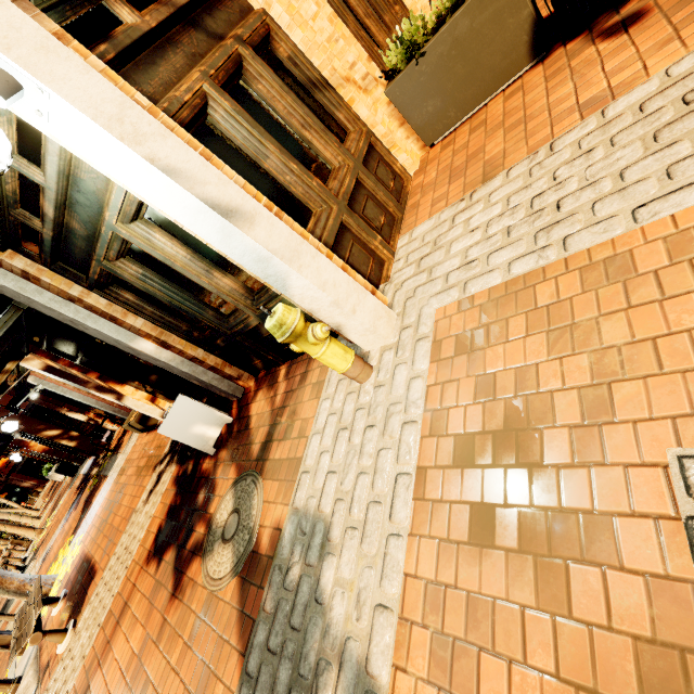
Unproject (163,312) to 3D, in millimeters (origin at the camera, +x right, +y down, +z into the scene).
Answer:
(-2278, -423, 4301)

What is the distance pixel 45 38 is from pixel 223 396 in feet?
13.7

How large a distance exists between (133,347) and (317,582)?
11.9ft

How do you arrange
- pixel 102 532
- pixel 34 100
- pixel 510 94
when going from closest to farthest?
pixel 34 100 < pixel 510 94 < pixel 102 532

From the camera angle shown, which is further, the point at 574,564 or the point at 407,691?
the point at 407,691

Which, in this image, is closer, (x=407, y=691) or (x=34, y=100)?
(x=407, y=691)

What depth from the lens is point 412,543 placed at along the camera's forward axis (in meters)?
1.89

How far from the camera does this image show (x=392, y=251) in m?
3.81

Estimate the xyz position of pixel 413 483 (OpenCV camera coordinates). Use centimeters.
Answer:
(40, 81, 206)

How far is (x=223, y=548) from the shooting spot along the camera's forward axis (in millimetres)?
3238

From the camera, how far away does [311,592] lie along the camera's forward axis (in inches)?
87.4

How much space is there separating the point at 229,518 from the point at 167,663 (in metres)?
1.25

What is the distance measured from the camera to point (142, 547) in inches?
199

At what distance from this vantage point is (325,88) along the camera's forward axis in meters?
3.86

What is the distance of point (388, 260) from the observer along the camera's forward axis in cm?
378

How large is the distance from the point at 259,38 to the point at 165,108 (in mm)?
1665

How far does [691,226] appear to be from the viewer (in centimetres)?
166

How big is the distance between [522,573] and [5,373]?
790 centimetres

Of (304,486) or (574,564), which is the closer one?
(574,564)

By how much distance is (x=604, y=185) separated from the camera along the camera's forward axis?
2.10m

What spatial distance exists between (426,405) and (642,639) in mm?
1382

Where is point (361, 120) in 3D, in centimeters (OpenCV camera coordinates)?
(17, -267, 409)

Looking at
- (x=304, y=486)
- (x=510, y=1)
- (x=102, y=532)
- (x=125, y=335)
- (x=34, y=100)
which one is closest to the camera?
(x=34, y=100)
